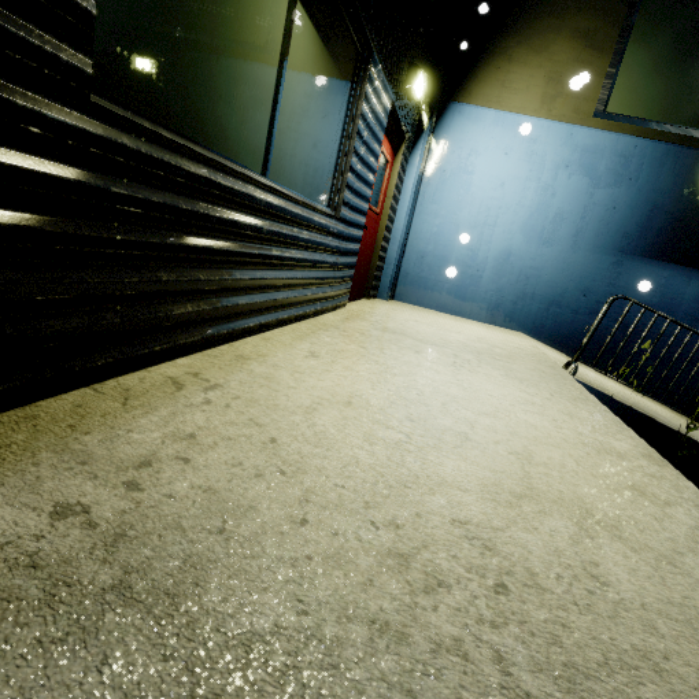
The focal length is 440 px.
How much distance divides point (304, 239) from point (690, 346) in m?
7.30

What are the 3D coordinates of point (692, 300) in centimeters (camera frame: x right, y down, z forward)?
(585, -82, 718)

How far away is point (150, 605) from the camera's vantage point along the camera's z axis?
2.81 feet

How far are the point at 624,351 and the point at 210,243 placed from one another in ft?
25.2

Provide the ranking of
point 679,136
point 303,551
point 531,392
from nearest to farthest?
point 303,551 < point 531,392 < point 679,136

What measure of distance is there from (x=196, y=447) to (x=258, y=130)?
210 cm

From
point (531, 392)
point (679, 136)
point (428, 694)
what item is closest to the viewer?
point (428, 694)

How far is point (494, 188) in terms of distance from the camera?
7655mm

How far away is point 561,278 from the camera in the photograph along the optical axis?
762 centimetres

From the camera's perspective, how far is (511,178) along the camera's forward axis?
7561mm

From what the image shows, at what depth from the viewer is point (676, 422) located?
527 centimetres

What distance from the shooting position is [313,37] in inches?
125

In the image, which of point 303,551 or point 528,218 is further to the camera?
point 528,218

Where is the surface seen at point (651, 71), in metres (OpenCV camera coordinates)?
(4.86, -4.43, 6.94)

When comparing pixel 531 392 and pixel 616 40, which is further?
pixel 616 40

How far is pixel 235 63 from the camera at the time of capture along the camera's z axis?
238 centimetres

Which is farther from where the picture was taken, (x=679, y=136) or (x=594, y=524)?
(x=679, y=136)

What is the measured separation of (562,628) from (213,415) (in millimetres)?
1346

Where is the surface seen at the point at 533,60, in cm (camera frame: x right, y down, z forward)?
(303, -470, 721)

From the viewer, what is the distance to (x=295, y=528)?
3.84ft

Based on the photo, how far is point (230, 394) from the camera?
2.01m

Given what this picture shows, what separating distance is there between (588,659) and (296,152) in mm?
3412

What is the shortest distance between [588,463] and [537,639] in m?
1.39
